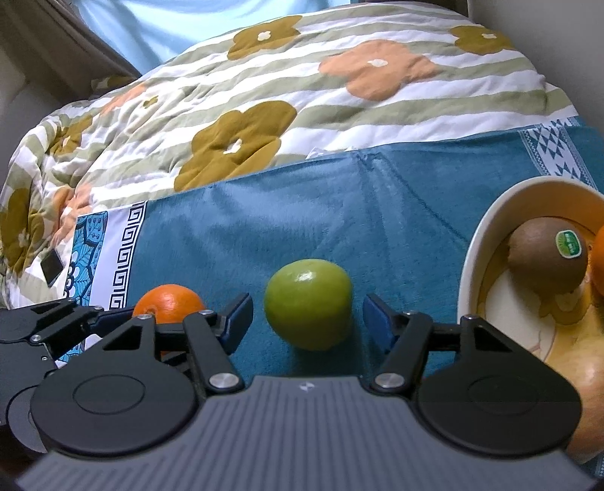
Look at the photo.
Operator: Going by the photo, to move the kiwi to where the orange fruit located at (x=170, y=304) is, would you go right or left?
(a) right
(b) left
Robot: b
Operator: Given that the bowl located at (x=514, y=316) won't move, must the orange fruit located at (x=170, y=304) go left or right to reach it?
(a) left
(b) right
Robot: b
Operator: Going by the photo, to move the bowl located at (x=514, y=316) to where the green fruit located at (x=309, y=294) is, would you go right or left?
(a) right
(b) left
Robot: b
Operator: With the gripper fingers opening to 2.4 in, is the green fruit located at (x=309, y=294) too wide to fit between them?
(a) Yes
(b) No
Robot: b
